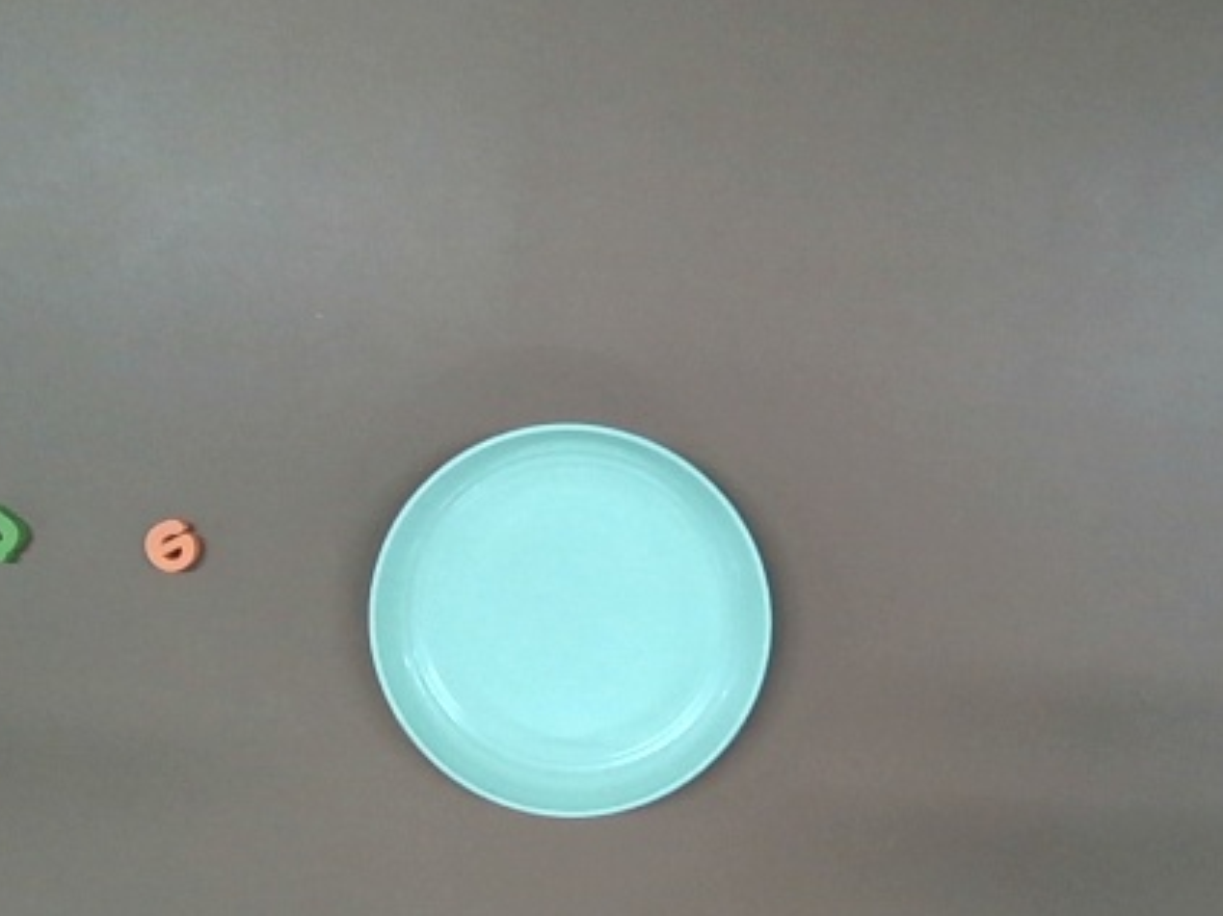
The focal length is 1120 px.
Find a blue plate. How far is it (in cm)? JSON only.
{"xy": [568, 582], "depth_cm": 56.9}
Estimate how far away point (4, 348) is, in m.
0.56
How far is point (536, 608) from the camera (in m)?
0.57
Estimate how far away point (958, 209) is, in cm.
54.4
